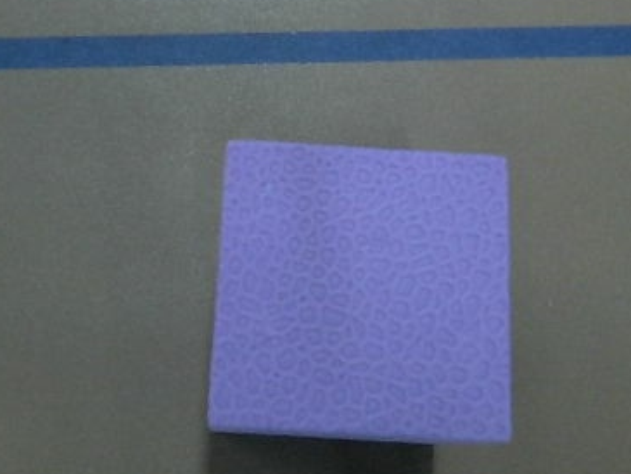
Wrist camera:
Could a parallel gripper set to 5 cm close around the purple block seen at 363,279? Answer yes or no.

no

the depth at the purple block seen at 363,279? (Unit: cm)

16.8 cm

